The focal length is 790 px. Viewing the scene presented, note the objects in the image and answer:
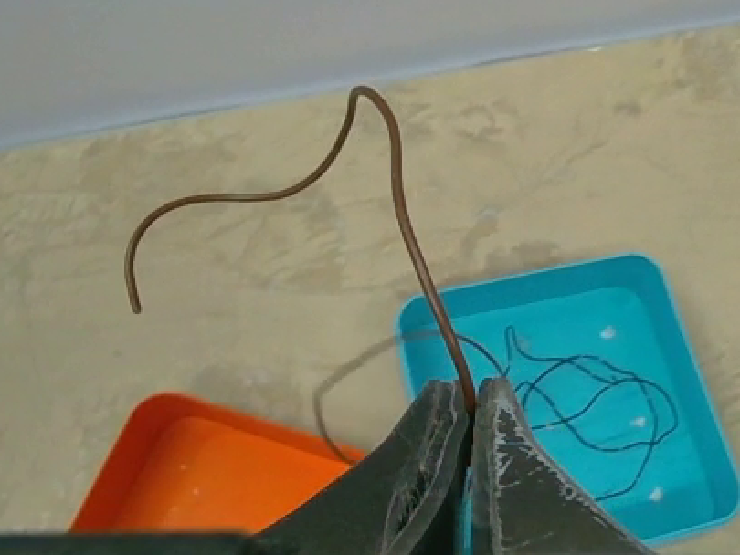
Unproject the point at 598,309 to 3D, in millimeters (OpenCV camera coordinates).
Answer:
(166, 23, 555)

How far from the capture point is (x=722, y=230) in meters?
0.579

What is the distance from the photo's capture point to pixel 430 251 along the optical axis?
59.0 cm

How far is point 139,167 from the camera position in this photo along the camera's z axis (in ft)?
2.099

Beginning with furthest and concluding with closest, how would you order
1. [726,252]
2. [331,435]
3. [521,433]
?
[726,252] → [331,435] → [521,433]

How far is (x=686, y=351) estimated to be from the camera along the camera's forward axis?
48.5 centimetres

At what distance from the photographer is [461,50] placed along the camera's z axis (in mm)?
658

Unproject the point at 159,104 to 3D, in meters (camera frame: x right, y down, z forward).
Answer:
(-0.162, -0.137, 0.655)

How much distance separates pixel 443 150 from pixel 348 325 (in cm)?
16.5

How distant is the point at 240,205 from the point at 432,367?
0.195 metres

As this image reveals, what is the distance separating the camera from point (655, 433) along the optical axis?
0.510 meters

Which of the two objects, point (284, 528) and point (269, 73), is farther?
point (269, 73)

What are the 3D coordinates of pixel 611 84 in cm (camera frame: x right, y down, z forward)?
(20.6, -16.5, 64.6)

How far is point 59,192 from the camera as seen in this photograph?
24.97 inches

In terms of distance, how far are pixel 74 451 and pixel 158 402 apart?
84 mm

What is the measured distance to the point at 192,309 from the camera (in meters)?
0.583

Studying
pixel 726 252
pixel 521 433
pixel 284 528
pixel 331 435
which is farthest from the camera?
pixel 726 252

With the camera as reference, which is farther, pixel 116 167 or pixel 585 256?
pixel 116 167

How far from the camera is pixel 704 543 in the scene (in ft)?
1.585

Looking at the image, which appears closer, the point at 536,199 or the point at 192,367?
the point at 192,367

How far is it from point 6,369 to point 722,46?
2.035 feet

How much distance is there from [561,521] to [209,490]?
475 millimetres

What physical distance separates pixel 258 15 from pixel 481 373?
30.6 cm
